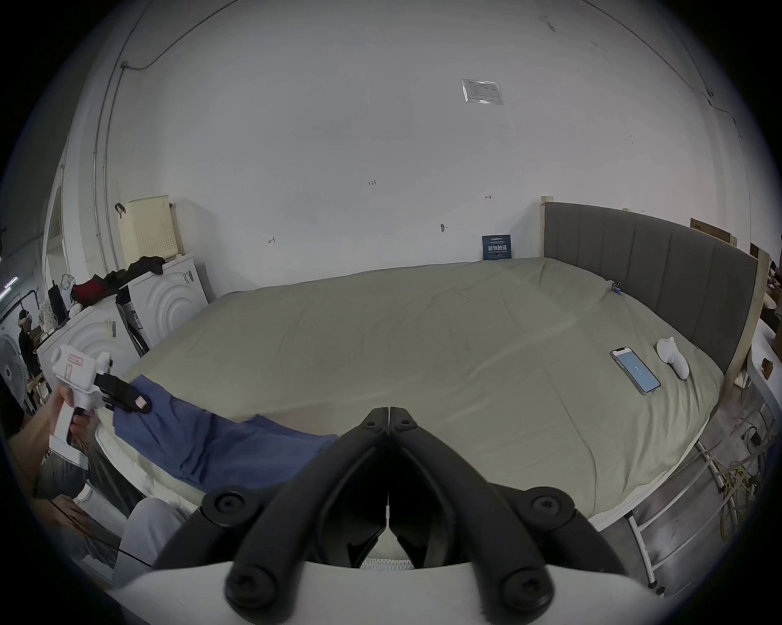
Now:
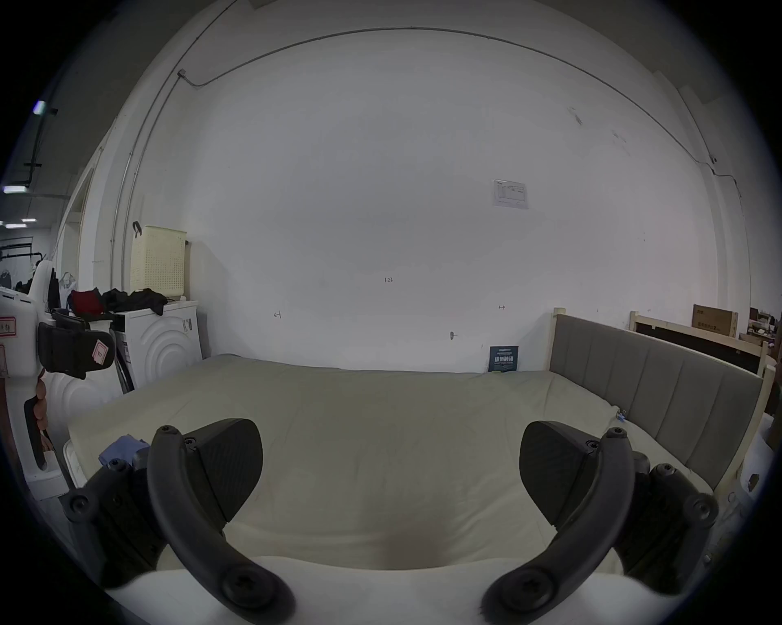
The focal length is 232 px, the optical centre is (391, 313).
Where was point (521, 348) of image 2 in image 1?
[514, 237]
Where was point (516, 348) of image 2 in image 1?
[508, 237]
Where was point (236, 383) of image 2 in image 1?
[243, 308]
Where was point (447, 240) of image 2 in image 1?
[424, 138]
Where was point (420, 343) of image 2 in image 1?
[412, 239]
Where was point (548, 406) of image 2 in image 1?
[542, 280]
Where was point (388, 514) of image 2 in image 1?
[394, 371]
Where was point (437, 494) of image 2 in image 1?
[439, 349]
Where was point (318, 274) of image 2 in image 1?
[303, 192]
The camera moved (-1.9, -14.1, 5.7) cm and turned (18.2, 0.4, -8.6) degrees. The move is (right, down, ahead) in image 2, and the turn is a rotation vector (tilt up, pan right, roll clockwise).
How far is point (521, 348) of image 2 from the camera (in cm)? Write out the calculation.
Match in image 1: (514, 237)
Lens distortion: too large to triangulate
Estimated depth ≈ 115.4 cm
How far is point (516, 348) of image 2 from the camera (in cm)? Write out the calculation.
Match in image 1: (508, 237)
Lens distortion: too large to triangulate
Estimated depth ≈ 115.3 cm
